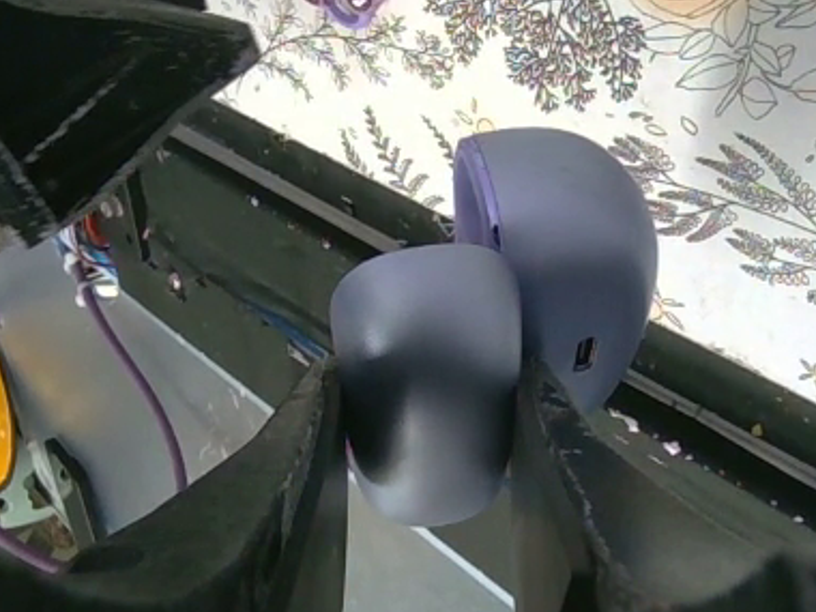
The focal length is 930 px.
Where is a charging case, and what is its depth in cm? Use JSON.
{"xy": [550, 209], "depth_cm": 13.1}
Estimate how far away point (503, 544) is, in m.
0.37
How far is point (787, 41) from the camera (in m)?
0.21
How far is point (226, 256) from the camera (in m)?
0.45
